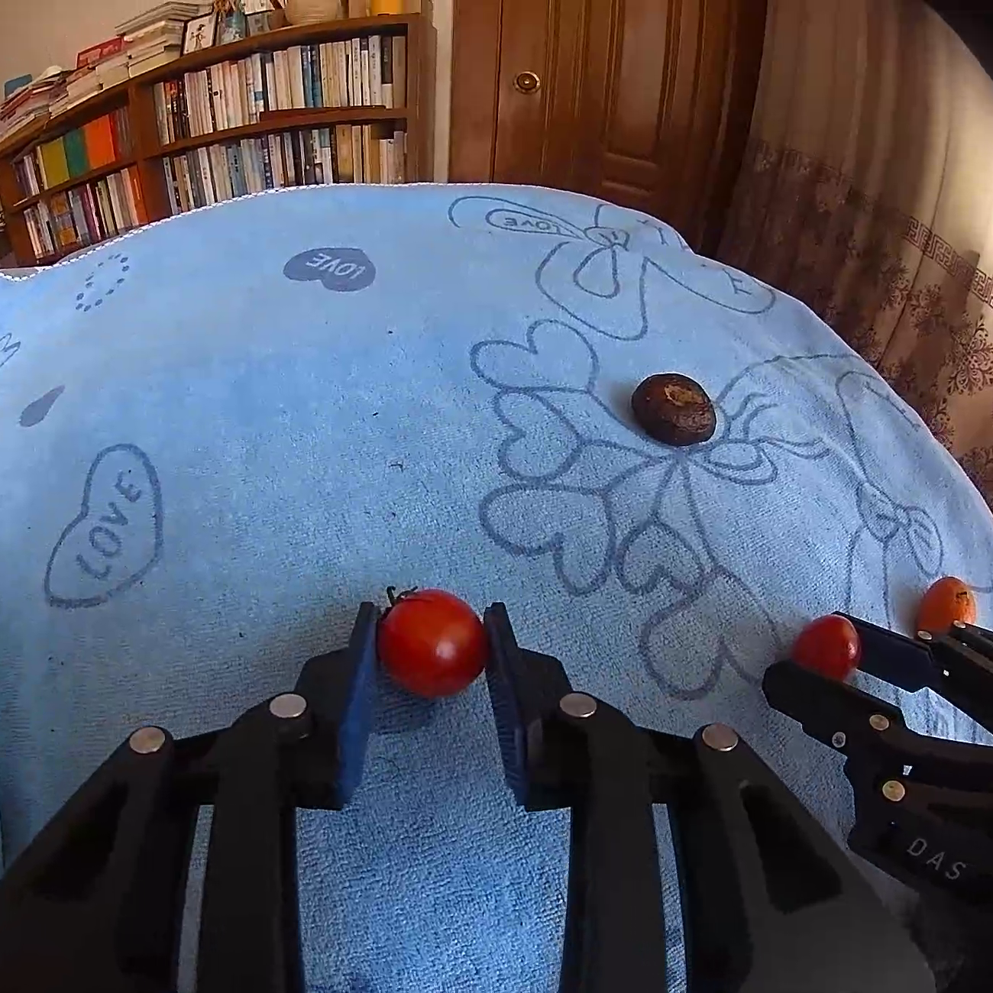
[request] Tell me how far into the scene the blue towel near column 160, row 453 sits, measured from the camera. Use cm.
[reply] 18.2 cm
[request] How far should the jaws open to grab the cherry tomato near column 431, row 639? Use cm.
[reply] 2.7 cm
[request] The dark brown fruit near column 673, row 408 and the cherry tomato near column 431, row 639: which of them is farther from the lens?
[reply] The dark brown fruit
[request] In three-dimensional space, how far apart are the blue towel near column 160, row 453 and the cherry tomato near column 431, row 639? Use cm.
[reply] 15.0 cm
